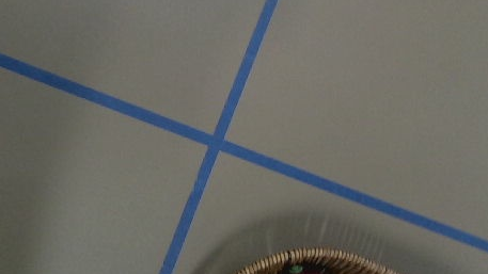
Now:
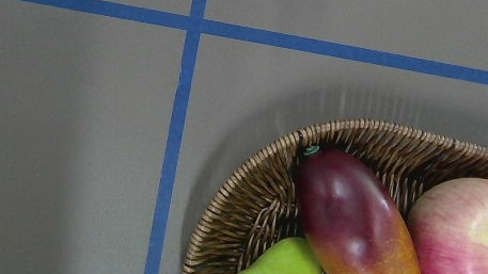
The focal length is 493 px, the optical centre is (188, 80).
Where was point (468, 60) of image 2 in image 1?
[428, 211]
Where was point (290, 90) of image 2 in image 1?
[284, 211]
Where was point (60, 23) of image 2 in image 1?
[106, 120]
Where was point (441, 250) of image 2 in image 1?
out of view
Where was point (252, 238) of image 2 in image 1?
out of view
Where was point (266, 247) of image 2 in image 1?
out of view
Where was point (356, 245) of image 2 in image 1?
out of view
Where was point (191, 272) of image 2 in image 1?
out of view
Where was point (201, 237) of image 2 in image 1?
out of view
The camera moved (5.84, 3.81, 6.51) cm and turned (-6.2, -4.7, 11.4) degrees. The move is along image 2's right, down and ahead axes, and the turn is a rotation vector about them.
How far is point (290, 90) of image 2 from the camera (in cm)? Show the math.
Same point in image 1: (284, 211)
Lens distortion: small
Corrected for the turn = (284, 211) rotated by (6.2, 4.7, -11.4) degrees = (343, 132)
Parallax in x = 343 - 290 = 53 px
Pixels from centre = 343 - 188 = 155 px
Depth = (focal length · move right - pixels from centre · move ahead) / parallax = (493 · 5.84 - 155 · 6.51) / 53 = (2879.12 - 1009.05) / 53 = 1870.07 / 53 = 35.3 cm
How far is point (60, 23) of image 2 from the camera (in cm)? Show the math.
Same point in image 1: (106, 120)
Lens distortion: small
Corrected for the turn = (106, 120) rotated by (6.2, 4.7, -11.4) degrees = (151, 78)
Parallax in x = 151 - 60 = 91 px
Pixels from centre = 151 - 188 = -37 px
Depth = (focal length · move right - pixels from centre · move ahead) / parallax = (493 · 5.84 - (-37) · 6.51) / 91 = (2879.12 - (-240.87)) / 91 = 3119.99 / 91 = 34.3 cm
